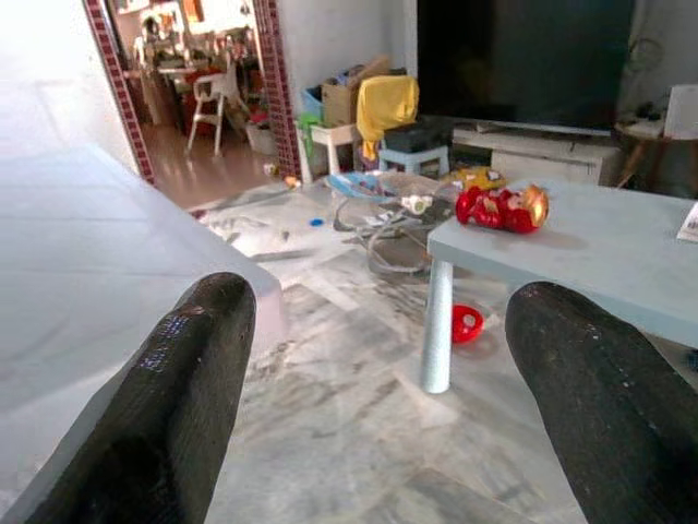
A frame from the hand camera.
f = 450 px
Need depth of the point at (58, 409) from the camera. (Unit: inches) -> That's 9.9 inches.
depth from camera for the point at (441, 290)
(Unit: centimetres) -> About 101.3 centimetres.
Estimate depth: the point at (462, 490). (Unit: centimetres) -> That's 94.0 centimetres.
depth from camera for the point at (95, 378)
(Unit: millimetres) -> The point at (95, 378) sits about 262 millimetres away.
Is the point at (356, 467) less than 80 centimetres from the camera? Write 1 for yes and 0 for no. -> 0
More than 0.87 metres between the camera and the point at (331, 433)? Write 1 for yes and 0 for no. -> 1
